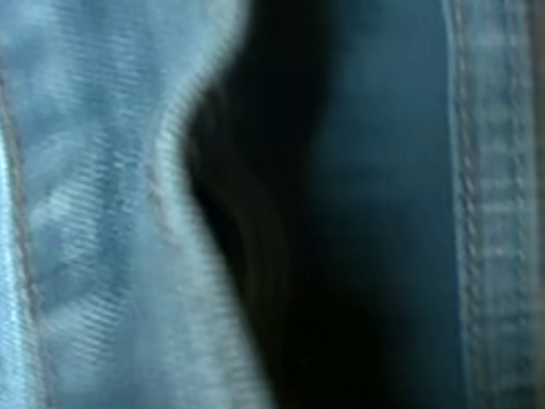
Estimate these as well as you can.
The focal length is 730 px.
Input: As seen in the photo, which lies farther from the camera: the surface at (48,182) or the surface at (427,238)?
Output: the surface at (48,182)
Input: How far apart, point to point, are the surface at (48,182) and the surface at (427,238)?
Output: 86 mm
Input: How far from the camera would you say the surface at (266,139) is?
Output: 141 mm
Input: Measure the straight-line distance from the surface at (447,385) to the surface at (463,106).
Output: 53 mm
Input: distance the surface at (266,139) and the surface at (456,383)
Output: 59 mm
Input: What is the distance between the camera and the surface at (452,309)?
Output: 132 mm
